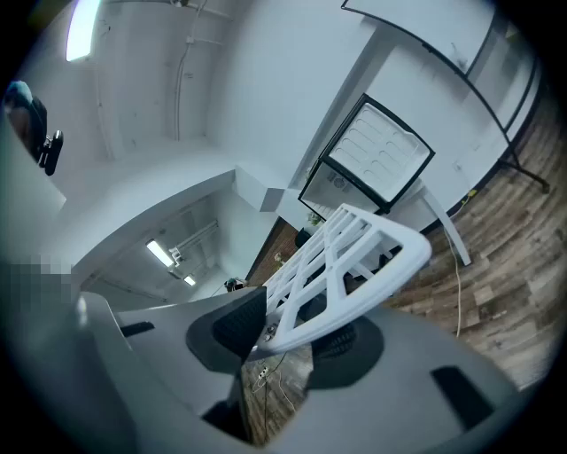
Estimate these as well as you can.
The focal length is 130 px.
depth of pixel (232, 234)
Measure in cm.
It's 282 centimetres away.

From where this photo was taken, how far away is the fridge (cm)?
I'd estimate 52 centimetres.

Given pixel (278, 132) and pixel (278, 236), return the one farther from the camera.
Probably pixel (278, 236).

